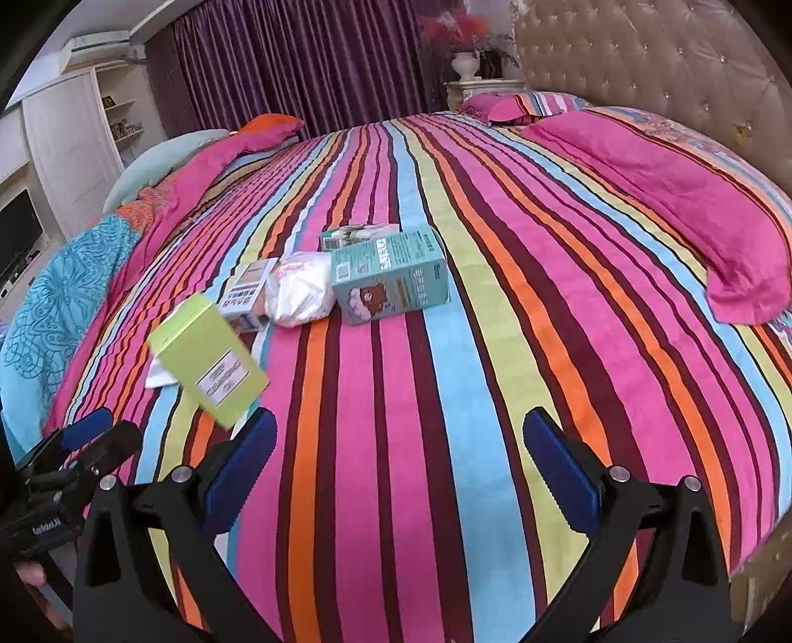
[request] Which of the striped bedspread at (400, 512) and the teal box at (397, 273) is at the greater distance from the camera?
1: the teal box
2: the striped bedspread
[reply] 1: the teal box
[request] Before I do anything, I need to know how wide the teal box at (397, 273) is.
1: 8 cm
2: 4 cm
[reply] 1: 8 cm
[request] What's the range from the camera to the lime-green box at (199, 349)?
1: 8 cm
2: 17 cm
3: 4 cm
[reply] 2: 17 cm
